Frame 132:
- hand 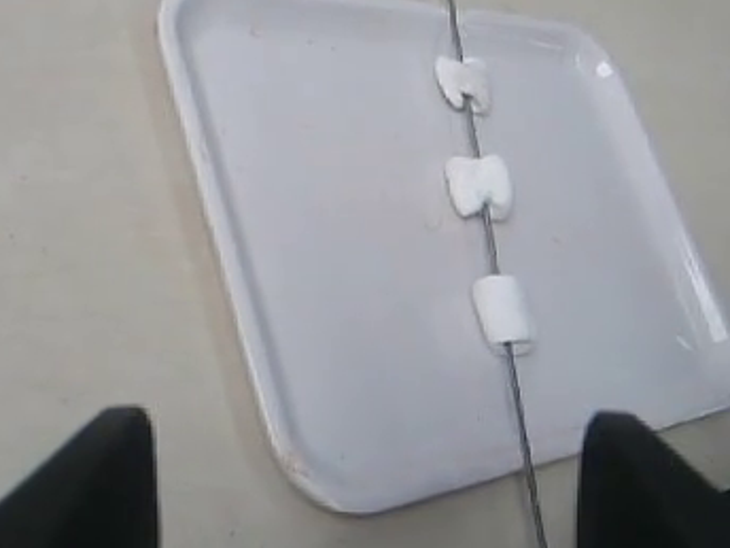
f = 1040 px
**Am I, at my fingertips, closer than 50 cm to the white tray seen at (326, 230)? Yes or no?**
yes

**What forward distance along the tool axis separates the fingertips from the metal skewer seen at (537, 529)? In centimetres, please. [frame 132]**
19.8 cm

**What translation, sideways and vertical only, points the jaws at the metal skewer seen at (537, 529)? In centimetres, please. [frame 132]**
right: 5.9 cm, down: 16.0 cm

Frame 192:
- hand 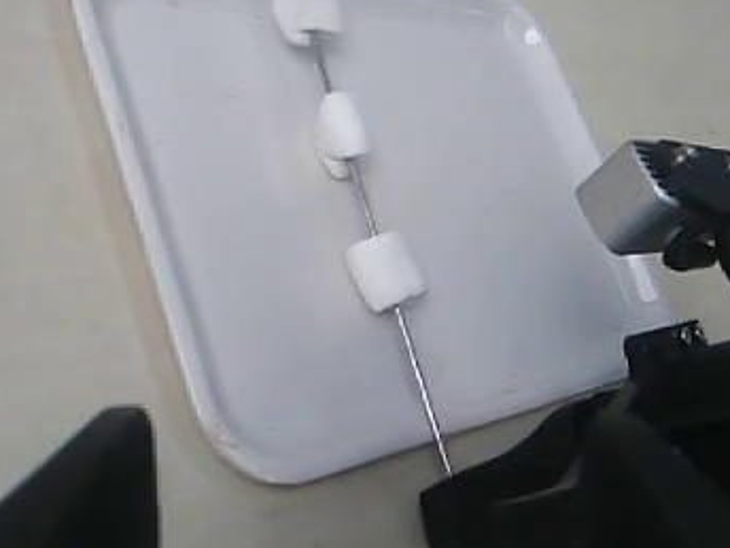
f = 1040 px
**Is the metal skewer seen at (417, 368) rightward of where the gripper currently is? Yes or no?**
yes

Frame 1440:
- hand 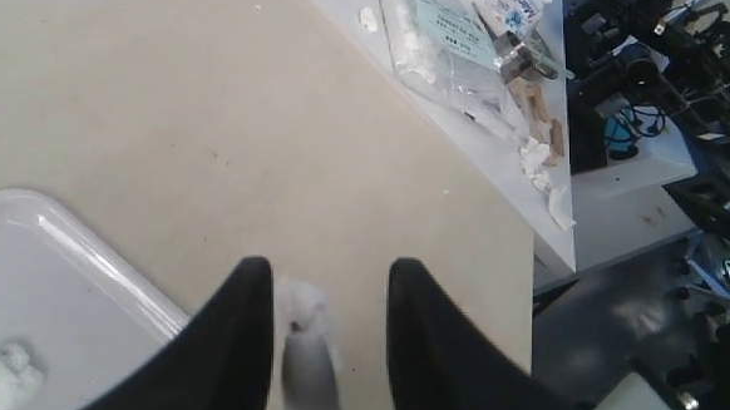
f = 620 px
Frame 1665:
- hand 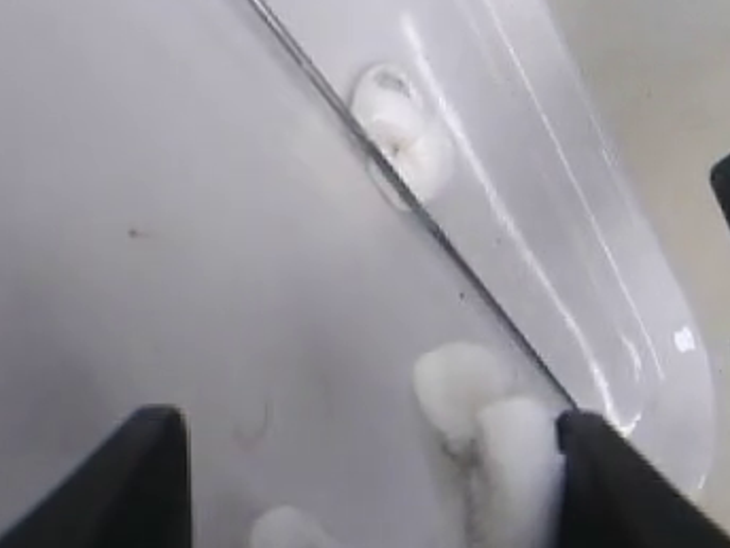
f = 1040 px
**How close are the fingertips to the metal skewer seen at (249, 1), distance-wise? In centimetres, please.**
11.1 cm

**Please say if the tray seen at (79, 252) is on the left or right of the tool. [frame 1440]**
left

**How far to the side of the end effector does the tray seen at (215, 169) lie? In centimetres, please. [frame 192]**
left: 5.2 cm

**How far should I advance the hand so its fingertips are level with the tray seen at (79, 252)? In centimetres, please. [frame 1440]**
21.4 cm

